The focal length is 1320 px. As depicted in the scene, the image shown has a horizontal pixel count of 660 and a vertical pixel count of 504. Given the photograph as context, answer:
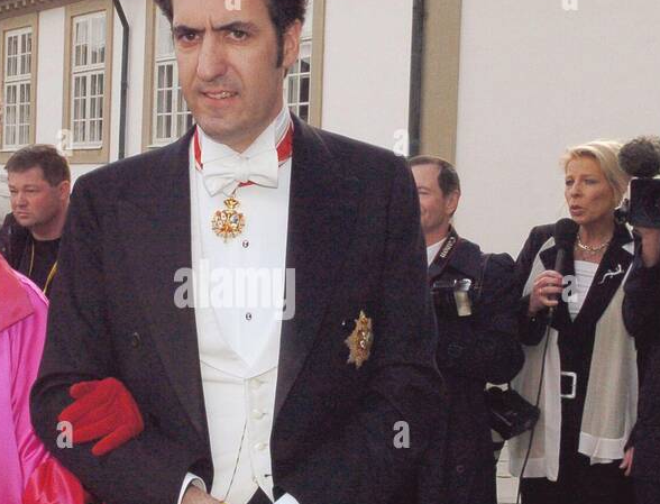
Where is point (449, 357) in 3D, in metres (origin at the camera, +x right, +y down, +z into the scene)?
(0.36, 0.32, 4.03)

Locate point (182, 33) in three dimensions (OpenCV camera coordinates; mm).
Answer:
(-253, -373, 2272)

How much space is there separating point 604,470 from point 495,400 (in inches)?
15.4

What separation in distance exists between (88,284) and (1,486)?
0.42 meters

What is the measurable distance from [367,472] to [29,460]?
649mm

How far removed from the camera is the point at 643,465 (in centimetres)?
349

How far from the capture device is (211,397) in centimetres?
223

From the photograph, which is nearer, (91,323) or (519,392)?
(91,323)

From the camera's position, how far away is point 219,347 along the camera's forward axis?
2231mm

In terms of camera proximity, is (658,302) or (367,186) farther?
(658,302)

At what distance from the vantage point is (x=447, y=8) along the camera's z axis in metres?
14.3

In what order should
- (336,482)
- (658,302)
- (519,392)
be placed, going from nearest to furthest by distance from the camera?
(336,482) → (658,302) → (519,392)

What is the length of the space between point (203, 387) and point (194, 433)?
0.29ft

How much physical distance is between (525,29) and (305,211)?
12265 mm

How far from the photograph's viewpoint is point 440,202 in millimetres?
4228

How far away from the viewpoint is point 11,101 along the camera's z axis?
2160cm

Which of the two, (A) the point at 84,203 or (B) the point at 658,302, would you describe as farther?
(B) the point at 658,302

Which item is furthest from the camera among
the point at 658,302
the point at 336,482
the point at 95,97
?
the point at 95,97

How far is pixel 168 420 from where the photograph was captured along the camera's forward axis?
86.4 inches

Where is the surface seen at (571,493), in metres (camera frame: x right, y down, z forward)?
(0.75, 0.75, 4.13)

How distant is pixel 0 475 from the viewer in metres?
2.34

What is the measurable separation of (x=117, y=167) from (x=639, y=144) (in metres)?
2.11

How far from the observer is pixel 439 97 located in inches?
563
